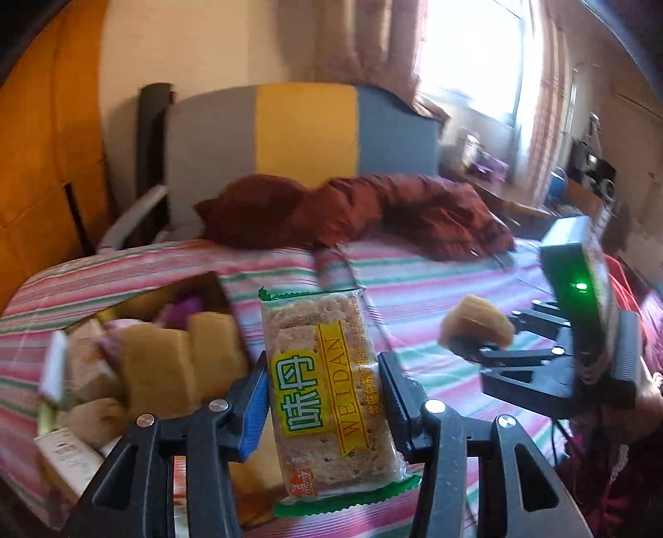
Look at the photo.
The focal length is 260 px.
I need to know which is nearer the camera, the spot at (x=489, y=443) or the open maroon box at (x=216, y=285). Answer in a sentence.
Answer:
In the depth comparison of the spot at (x=489, y=443) and the open maroon box at (x=216, y=285), the closer one is the spot at (x=489, y=443).
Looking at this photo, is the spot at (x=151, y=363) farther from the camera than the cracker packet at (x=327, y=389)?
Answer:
yes
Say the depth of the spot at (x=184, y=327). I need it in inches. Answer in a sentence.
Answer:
The spot at (x=184, y=327) sits 9.8 inches from the camera.
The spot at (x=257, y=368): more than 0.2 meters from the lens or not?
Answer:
no
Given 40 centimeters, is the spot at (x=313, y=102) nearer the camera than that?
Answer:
no
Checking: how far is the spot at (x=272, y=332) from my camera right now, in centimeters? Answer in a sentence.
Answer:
The range from the camera to the spot at (x=272, y=332) is 11.3 centimeters.
